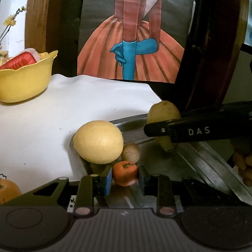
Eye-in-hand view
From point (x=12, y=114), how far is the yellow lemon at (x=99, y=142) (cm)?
Roughly 24.2 centimetres.
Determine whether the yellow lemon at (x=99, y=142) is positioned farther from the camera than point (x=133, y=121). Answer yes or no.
No
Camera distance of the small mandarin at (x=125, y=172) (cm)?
Estimated at 13.7 centimetres.
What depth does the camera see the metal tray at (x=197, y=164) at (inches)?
The metal tray at (x=197, y=164) sits about 7.8 inches away.
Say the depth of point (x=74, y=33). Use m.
Somewhere near 0.534 metres.
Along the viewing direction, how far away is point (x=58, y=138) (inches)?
Depth: 8.4 inches.
